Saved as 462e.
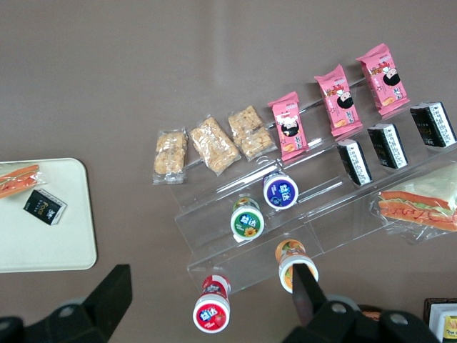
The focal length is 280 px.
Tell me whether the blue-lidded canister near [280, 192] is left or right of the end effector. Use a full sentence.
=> With the gripper as reference, the blue-lidded canister near [280, 192] sits to the right.
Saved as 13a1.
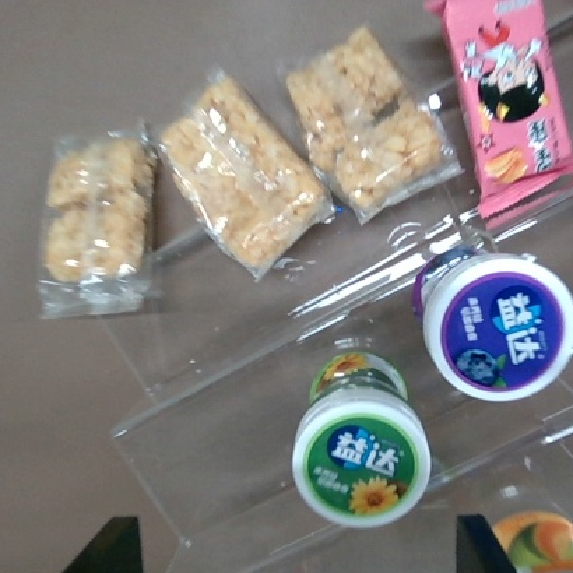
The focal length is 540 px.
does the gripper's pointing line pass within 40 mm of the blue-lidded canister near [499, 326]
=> no
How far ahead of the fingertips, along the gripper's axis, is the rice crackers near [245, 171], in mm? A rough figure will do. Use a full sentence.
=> Counting only the direction the gripper points, the rice crackers near [245, 171] are ahead of the jaw tips by 183 mm.
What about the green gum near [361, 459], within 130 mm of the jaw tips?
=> yes
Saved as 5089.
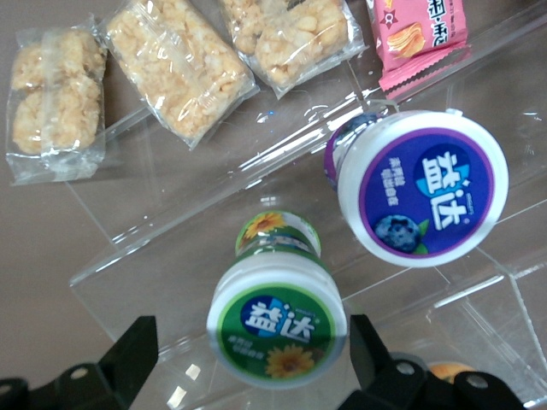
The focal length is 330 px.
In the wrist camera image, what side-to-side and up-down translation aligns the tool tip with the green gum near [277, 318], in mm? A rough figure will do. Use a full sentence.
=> Pointing the fingers straight at the green gum near [277, 318] calls for a shift of 10 mm right and 15 mm up.
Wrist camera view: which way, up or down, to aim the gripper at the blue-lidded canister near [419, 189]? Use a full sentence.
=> From the wrist cam's viewpoint, getting the tool on the blue-lidded canister near [419, 189] means going up.
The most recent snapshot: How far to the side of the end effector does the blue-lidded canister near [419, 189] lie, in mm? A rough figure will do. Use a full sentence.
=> The off-center distance of the blue-lidded canister near [419, 189] from the gripper centerline is 57 mm right.
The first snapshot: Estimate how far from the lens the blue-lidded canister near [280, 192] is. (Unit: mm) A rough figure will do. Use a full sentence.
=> The estimated depth of the blue-lidded canister near [280, 192] from the camera is 443 mm.
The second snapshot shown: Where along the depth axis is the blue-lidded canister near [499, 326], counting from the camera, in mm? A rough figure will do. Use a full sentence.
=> The distance from the camera to the blue-lidded canister near [499, 326] comes out to 197 mm.
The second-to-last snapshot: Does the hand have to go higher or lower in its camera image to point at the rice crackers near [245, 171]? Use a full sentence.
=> The gripper, to aim squarely at the rice crackers near [245, 171], must move in the image up.
